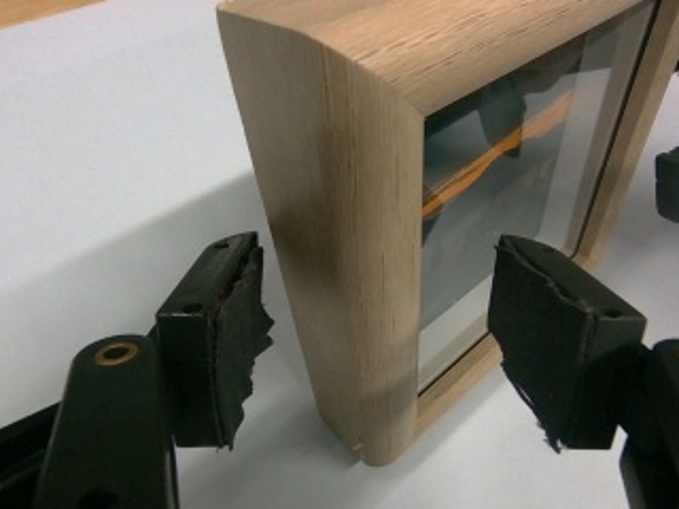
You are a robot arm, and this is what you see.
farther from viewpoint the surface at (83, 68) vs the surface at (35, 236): surface at (83, 68)
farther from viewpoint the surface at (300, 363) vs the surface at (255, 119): surface at (300, 363)
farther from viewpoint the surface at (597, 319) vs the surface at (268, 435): surface at (268, 435)
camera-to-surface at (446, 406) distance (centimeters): 14.6
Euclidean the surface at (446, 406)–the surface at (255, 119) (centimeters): 10.9
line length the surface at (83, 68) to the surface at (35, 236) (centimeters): 9.1
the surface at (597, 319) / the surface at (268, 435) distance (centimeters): 10.8
